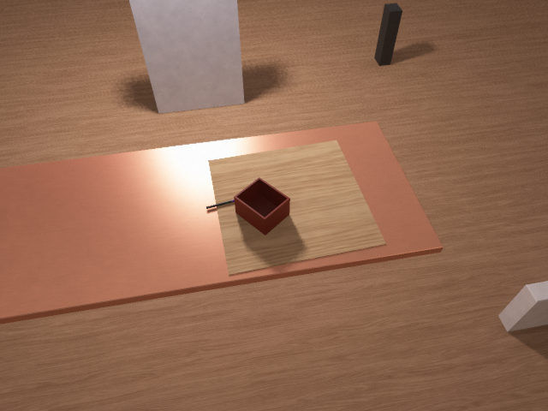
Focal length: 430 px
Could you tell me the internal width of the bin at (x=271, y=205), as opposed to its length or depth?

3 inches

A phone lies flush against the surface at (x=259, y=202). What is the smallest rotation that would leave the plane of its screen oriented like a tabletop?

1 deg

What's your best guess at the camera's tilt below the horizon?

50 deg

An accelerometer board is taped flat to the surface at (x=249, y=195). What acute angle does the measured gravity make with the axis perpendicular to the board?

89 deg

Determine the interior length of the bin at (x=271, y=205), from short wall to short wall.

4 inches

